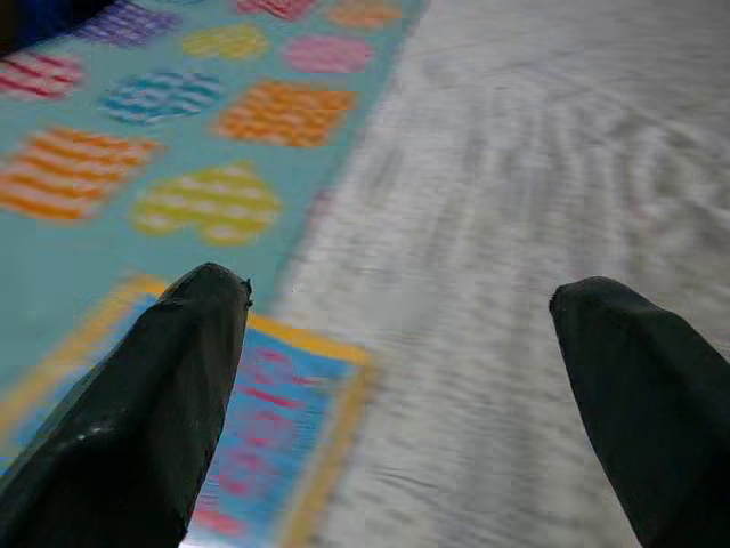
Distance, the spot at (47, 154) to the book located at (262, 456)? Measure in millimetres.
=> 404 millimetres
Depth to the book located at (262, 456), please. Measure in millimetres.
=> 249 millimetres
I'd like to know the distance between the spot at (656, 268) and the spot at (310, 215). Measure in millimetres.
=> 282 millimetres
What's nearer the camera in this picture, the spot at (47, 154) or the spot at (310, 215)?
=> the spot at (310, 215)
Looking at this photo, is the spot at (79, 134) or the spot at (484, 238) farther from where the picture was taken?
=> the spot at (79, 134)
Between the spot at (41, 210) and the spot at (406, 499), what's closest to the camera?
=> the spot at (406, 499)
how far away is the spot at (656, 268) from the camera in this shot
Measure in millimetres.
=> 364 millimetres
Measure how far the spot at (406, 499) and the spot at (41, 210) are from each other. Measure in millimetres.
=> 382 millimetres
